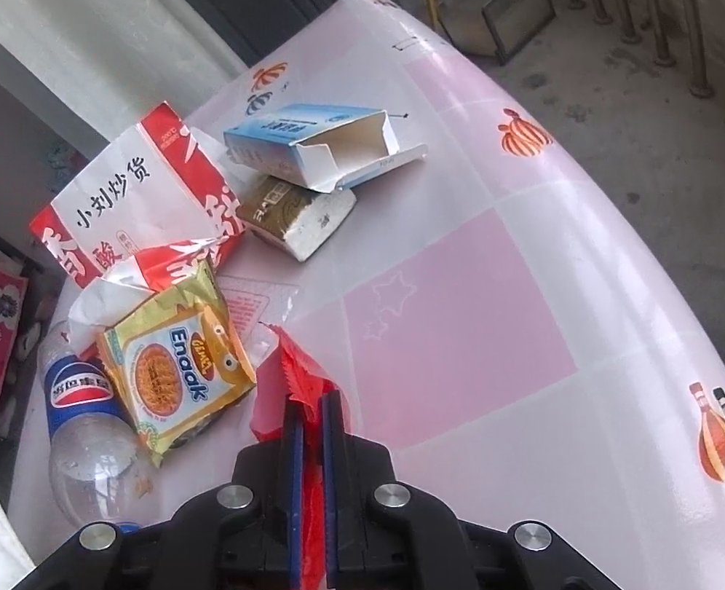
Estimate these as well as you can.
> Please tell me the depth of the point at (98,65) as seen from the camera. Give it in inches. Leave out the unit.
29.6
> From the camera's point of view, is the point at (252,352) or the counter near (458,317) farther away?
point at (252,352)
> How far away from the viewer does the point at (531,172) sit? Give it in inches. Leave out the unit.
8.6
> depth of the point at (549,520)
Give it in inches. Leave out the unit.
5.2
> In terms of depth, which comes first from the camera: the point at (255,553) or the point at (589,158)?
point at (255,553)
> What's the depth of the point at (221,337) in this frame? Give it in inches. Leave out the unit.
9.3
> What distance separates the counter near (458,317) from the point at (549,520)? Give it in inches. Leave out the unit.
3.8
